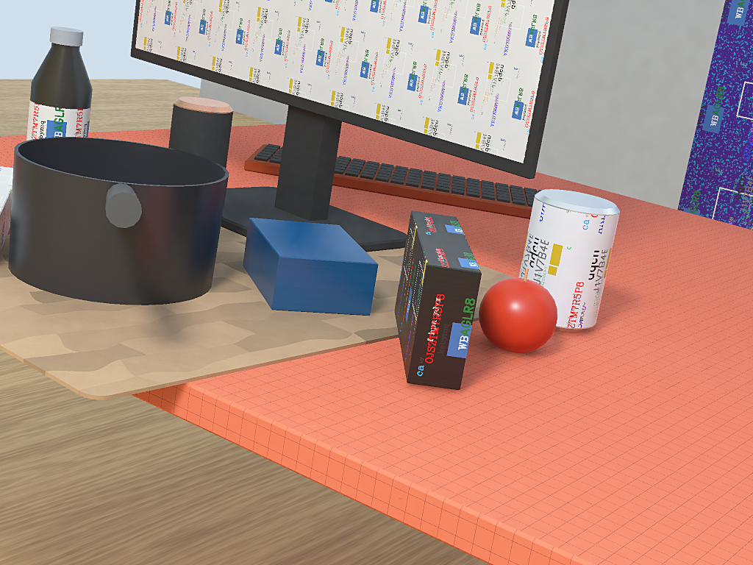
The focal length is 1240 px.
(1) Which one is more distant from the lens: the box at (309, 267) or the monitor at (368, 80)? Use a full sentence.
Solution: Between the monitor at (368, 80) and the box at (309, 267), the one that lies farther from the camera is the monitor.
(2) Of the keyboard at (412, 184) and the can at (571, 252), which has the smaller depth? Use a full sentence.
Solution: The nearer to the camera, of the keyboard at (412, 184) and the can at (571, 252), is the can.
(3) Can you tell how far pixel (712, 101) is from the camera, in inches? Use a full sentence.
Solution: From where the picture was taken, pixel (712, 101) is about 70.2 inches away.
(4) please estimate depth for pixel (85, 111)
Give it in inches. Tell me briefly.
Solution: The z-distance from the camera to pixel (85, 111) is 46.2 inches.
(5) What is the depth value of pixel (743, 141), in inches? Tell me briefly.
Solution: Measured from the camera, pixel (743, 141) is 69.5 inches away.
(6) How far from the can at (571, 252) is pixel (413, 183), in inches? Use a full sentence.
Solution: The distance of pixel (413, 183) from the can at (571, 252) is about 20.1 inches.
